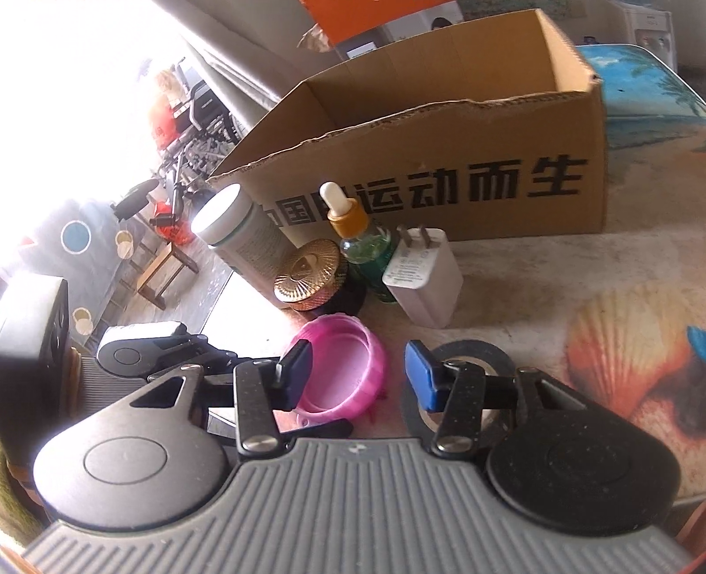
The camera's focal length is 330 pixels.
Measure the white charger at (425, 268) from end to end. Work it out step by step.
Physical size ≈ 6.2 cm
Opposite edges: (410, 319), (438, 228)
Size in the image = √((438 - 410)² + (319 - 228)²) = 95 px
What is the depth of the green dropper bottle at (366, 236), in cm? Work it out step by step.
Physical size ≈ 3.0 cm
Opposite edges: (343, 255), (380, 225)
Size in the image = √((380 - 343)² + (255 - 225)²) = 48 px
Depth = focal length × physical size / size in the image = 330 × 3.0 / 48 = 20.6 cm
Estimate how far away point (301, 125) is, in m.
0.381
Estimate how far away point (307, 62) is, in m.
1.288
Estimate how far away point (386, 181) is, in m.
0.216
